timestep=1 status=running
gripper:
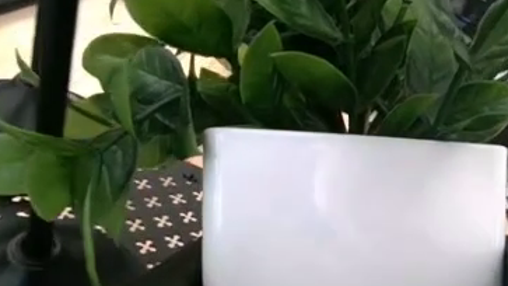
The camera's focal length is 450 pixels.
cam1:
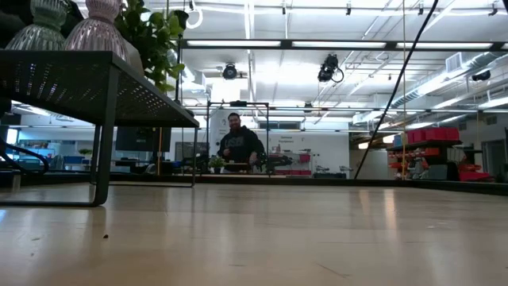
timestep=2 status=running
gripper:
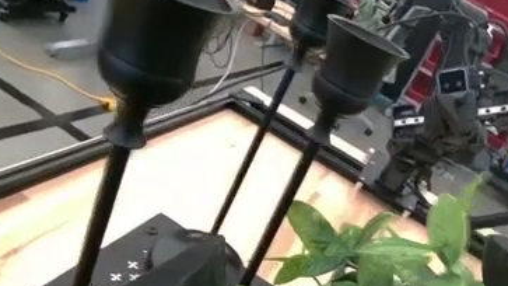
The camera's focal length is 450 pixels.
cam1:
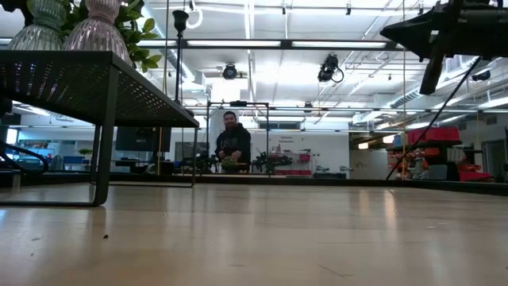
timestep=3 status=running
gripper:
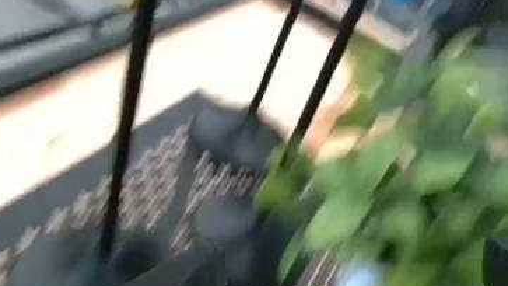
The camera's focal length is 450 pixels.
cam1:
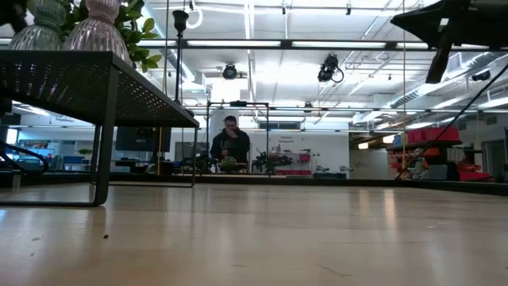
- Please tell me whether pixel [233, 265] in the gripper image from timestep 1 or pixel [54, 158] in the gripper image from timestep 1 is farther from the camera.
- Pixel [54, 158] in the gripper image from timestep 1.
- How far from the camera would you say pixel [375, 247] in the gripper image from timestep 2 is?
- 6.5 inches.
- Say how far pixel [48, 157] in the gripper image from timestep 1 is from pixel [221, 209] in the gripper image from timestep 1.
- 1.8 inches.
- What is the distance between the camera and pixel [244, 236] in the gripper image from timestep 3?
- 9.9 inches.
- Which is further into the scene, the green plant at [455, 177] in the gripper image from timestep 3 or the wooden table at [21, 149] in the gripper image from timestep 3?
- The wooden table.
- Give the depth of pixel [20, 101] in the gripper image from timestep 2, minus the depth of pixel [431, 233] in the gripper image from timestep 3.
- 87.0 inches.
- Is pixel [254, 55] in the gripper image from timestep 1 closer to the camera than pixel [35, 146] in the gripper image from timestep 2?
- Yes.
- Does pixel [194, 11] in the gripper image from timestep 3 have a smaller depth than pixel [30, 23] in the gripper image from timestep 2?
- Yes.
